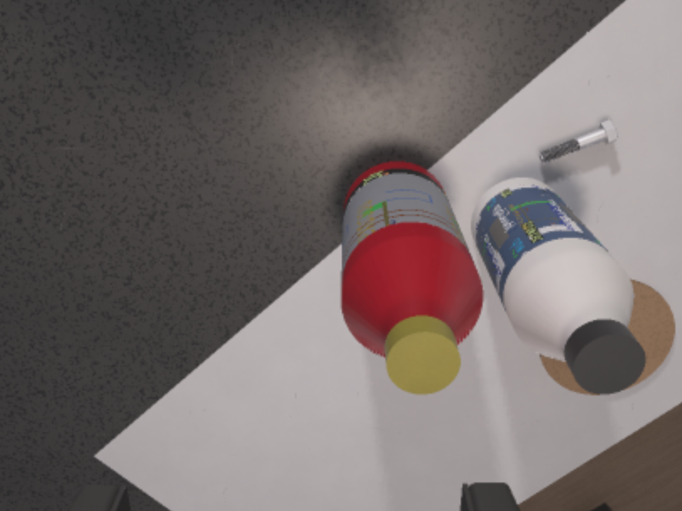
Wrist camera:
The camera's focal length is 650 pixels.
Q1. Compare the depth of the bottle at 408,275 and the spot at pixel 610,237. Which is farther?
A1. spot at pixel 610,237

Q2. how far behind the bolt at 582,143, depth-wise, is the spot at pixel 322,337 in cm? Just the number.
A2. 6.9

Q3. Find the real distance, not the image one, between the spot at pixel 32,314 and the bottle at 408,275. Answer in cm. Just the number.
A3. 30.0

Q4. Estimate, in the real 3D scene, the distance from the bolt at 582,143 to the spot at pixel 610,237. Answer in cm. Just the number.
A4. 7.3

